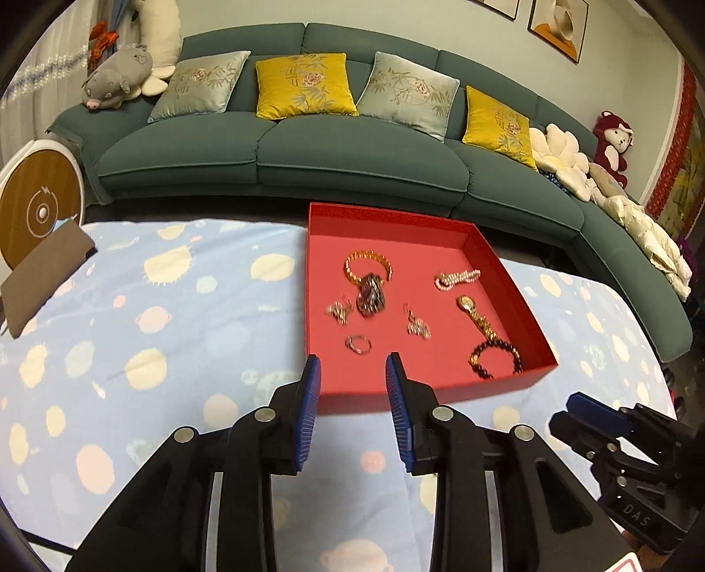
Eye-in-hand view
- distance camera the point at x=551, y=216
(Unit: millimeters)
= 876
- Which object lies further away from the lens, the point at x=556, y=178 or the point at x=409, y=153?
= point at x=556, y=178
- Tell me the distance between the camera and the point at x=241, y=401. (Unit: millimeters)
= 196
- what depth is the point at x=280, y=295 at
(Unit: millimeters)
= 276
